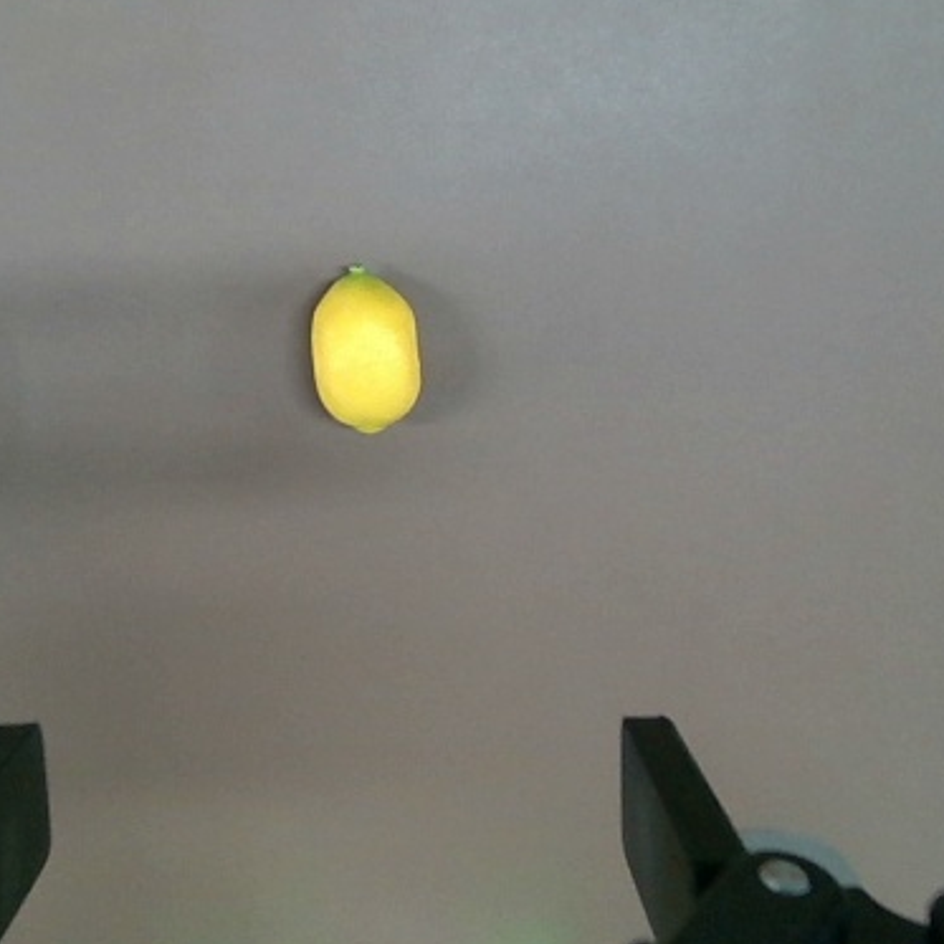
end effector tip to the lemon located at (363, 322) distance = 36.6 cm.
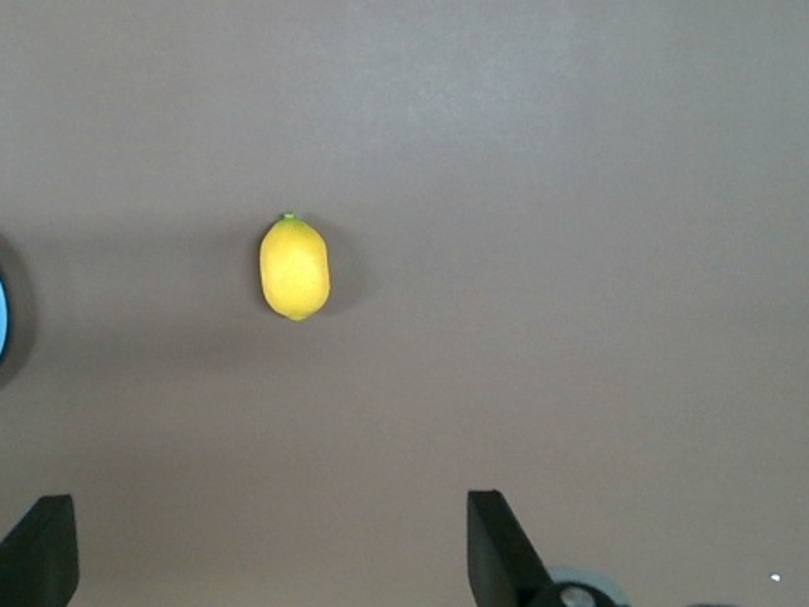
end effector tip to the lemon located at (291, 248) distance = 39.7 cm.
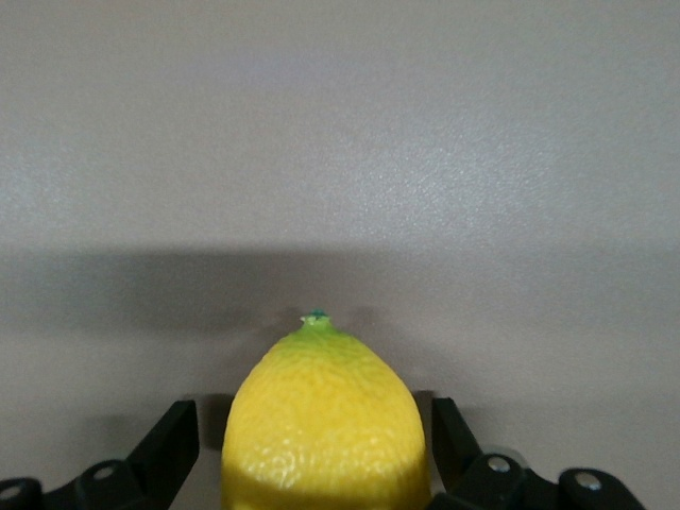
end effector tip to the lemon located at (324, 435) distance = 7.0 cm.
